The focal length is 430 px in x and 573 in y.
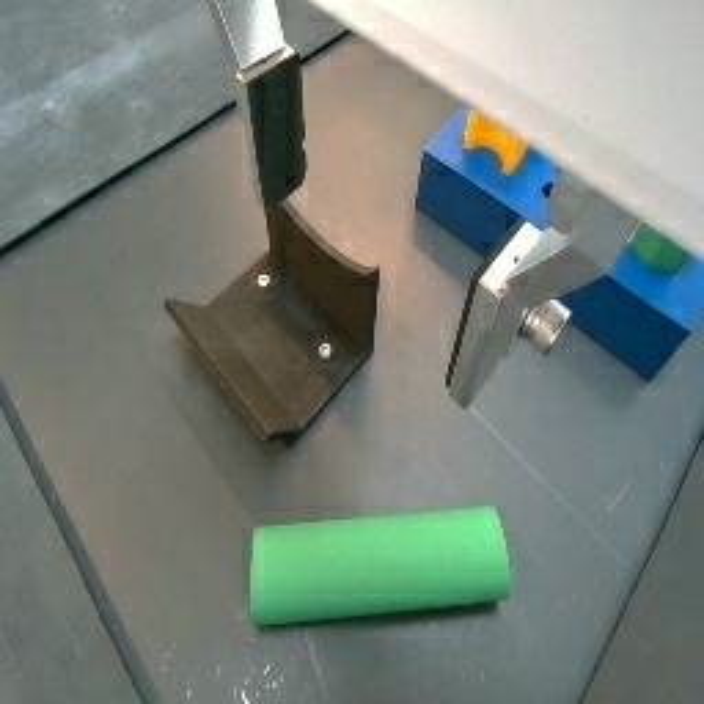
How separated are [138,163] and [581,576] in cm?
47.4

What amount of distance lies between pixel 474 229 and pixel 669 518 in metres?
0.217

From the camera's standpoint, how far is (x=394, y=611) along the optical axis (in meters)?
0.251

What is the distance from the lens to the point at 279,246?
36.6 centimetres

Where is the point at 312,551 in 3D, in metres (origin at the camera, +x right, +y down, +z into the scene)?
(-0.019, 0.088, 0.251)

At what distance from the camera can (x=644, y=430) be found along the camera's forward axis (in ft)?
1.037

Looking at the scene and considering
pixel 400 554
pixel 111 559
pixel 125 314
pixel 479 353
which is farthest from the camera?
pixel 125 314

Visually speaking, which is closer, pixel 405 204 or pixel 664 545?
pixel 664 545

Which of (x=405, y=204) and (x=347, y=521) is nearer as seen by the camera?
(x=347, y=521)

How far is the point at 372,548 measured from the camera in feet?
0.826

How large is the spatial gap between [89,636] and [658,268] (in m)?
0.422

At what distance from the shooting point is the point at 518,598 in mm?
267

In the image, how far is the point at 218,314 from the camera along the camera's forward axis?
0.353 meters

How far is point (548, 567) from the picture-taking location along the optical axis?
0.275 m

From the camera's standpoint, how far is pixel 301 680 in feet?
0.813

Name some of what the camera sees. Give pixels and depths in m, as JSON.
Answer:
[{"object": "board", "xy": [628, 320], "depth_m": 0.322}, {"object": "fixture", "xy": [279, 336], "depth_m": 0.343}]

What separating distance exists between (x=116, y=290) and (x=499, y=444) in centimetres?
33.0

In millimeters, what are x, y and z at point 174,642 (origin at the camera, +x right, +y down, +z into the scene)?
(-102, 131, 256)
